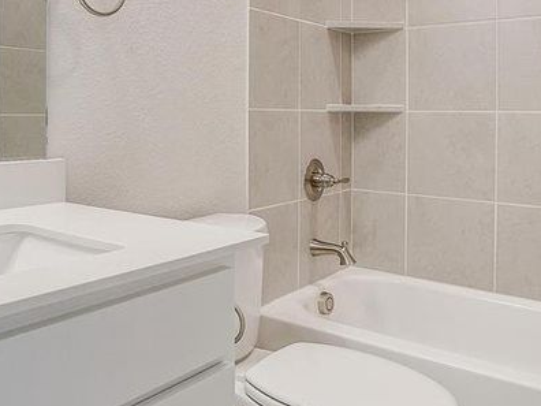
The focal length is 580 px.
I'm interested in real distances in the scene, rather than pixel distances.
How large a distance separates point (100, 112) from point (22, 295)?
836 millimetres

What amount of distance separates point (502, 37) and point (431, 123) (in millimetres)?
373

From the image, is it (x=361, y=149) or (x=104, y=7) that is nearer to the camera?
(x=104, y=7)

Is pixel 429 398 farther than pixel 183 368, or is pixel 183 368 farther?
pixel 429 398

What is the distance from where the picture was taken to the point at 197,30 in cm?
159

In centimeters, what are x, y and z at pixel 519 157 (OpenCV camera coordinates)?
(81, -16, 207)

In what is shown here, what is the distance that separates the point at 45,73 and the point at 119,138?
25cm

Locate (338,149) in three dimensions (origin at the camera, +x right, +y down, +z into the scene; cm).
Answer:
(25, -21, 229)

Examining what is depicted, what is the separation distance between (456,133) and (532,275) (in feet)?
1.69

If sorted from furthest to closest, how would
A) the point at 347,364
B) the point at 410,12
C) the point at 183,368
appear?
the point at 410,12
the point at 347,364
the point at 183,368

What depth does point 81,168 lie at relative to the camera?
135cm

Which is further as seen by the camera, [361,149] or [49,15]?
[361,149]

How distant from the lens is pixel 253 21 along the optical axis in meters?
1.75

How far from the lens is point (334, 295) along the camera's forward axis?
87.4 inches

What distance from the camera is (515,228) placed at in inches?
82.8

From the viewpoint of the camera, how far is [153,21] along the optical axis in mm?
1466

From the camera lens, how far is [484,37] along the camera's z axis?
6.78ft

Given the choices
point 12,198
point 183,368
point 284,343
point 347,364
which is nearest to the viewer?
point 183,368

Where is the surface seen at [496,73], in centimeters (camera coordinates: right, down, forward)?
(75, -45, 207)

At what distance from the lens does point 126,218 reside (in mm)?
1114

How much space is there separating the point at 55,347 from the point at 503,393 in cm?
130

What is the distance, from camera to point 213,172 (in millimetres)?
1709

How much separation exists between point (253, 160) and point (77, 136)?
2.06 feet
